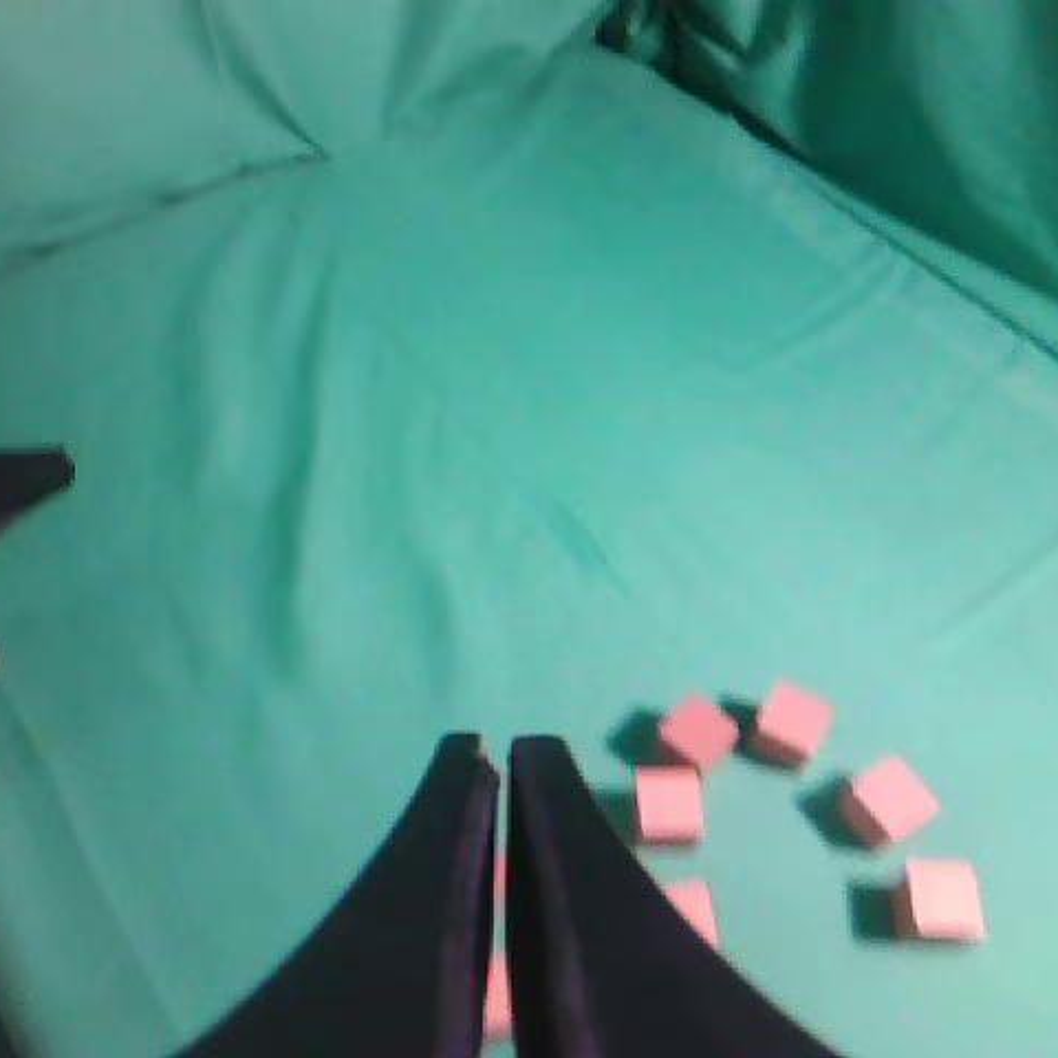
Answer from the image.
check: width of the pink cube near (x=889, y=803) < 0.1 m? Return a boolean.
true
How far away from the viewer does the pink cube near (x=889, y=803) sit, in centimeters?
52.2 cm or so.
